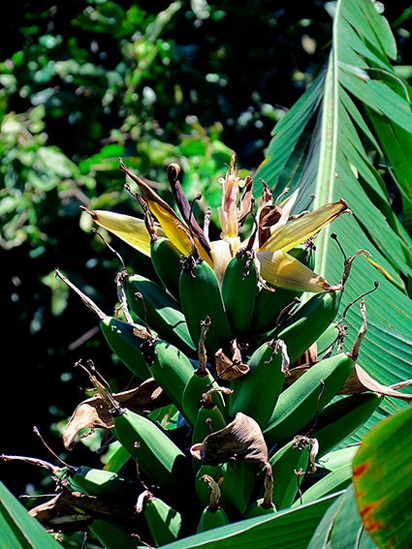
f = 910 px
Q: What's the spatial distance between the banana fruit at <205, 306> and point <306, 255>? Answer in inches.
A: Around 4.5 inches.
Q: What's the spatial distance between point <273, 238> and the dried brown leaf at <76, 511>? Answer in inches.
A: Around 11.5 inches.
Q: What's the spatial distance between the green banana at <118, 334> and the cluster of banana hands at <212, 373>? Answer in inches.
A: Around 3.6 inches.
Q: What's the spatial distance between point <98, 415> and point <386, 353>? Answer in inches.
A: Around 13.9 inches.
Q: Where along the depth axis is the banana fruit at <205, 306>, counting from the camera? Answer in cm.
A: Looks like 77.4 centimeters.
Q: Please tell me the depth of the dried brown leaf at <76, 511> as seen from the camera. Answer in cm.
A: I'd estimate 75.5 centimeters.
